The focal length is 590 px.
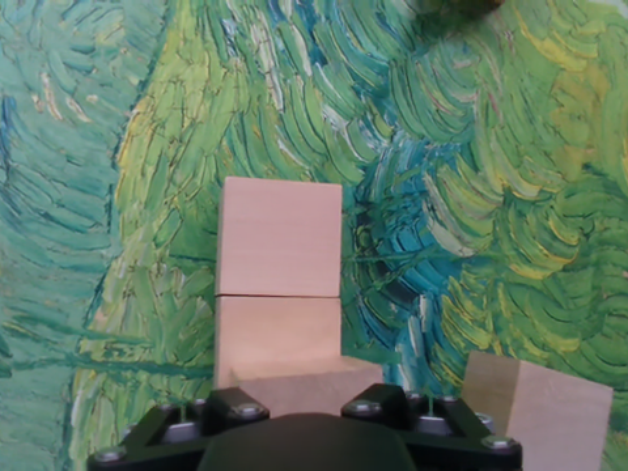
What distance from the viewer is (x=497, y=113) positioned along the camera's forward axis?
0.388 m

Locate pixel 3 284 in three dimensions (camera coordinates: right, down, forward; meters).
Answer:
(-0.166, 0.026, 0.318)

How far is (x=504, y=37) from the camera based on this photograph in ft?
1.293

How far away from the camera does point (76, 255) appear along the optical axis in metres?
0.327

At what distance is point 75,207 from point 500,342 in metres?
0.267

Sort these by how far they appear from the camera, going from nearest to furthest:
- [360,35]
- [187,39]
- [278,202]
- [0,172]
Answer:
1. [278,202]
2. [0,172]
3. [187,39]
4. [360,35]

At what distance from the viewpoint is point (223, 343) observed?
11.24 inches

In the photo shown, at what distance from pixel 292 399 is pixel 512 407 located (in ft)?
0.408

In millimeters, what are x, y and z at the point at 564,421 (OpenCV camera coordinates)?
(132, 98, 313)

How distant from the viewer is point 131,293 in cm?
33.1

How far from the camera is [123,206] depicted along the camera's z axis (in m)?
0.334

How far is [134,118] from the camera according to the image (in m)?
0.340

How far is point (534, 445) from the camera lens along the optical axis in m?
0.308

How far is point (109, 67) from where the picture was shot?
0.340 metres

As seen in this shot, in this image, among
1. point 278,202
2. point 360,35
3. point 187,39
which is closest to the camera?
point 278,202

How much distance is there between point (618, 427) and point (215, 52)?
348mm

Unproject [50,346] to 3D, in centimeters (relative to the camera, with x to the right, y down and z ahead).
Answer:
(-14.2, 5.9, 32.0)

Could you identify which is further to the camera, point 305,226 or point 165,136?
point 165,136

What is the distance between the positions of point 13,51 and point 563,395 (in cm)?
35.3

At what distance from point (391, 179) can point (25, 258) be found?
21.6 centimetres

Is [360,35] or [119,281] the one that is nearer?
[119,281]

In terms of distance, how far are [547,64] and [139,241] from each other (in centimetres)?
29.0

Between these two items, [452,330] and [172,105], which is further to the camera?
[452,330]
